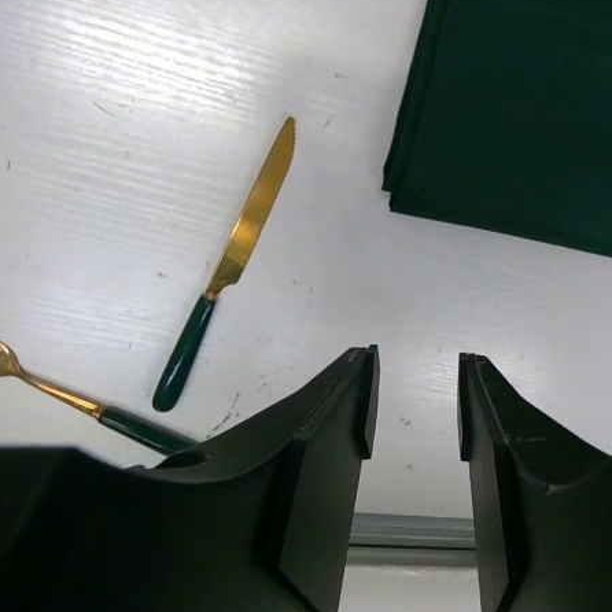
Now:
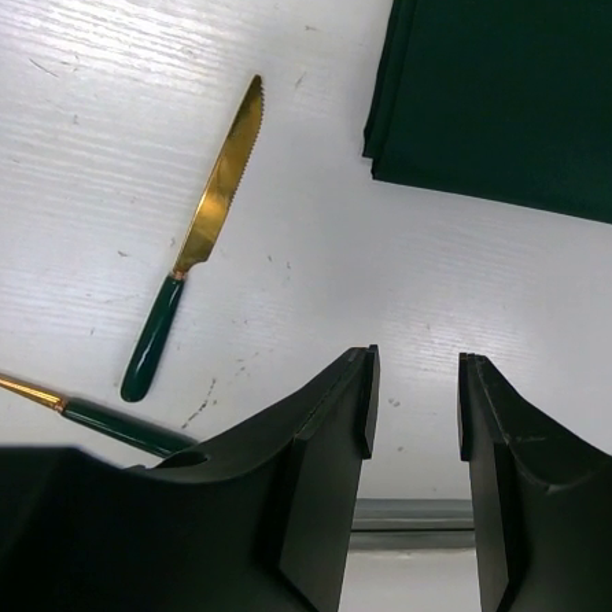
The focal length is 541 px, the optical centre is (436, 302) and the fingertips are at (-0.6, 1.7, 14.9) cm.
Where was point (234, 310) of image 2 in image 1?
[259, 329]
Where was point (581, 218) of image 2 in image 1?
[587, 252]
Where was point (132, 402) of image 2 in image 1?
[162, 412]
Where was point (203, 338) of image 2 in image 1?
[230, 354]
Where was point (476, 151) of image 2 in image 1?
[487, 187]
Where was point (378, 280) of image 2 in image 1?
[392, 305]
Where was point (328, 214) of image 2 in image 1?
[349, 243]
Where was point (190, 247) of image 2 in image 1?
[222, 270]
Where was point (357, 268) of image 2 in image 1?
[374, 293]
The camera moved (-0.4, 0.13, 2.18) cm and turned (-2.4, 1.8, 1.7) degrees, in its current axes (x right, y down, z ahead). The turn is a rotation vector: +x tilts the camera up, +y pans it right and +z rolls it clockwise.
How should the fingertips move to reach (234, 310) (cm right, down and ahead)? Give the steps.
Match in image 1: (259, 329)
Lens distortion: small
Without the rotation = (259, 329) rotated by (2.4, -1.8, -1.7) degrees = (241, 312)
Shift in x = 241 - 234 = 7 px, too small to triangulate
Depth by eye: about 31.5 cm
Right of the camera = (x - centre x) * depth / focal length = (234 - 436) * 31.5 / 541 = -11.8 cm
Down from the camera = (y - centre y) * depth / focal length = (310 - 302) * 31.5 / 541 = 0.5 cm
From the fingertips = (right, down, depth) - fingertips = (-11.8, 0.5, 31.5) - (-0.6, 1.7, 14.9) = (-11.2, -1.2, 16.6) cm
Between the fingers? no
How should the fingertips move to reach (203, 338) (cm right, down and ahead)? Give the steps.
Match in image 1: (230, 354)
Lens distortion: small
Without the rotation = (230, 354) rotated by (2.4, -1.8, -1.7) degrees = (212, 338)
Shift in x = 212 - 203 = 9 px, too small to triangulate
Depth by eye: about 31.6 cm
Right of the camera = (x - centre x) * depth / focal length = (203 - 436) * 31.6 / 541 = -13.6 cm
Down from the camera = (y - centre y) * depth / focal length = (338 - 302) * 31.6 / 541 = 2.1 cm
From the fingertips = (right, down, depth) - fingertips = (-13.6, 2.1, 31.6) - (-0.6, 1.7, 14.9) = (-13.0, 0.4, 16.7) cm
Between the fingers? no
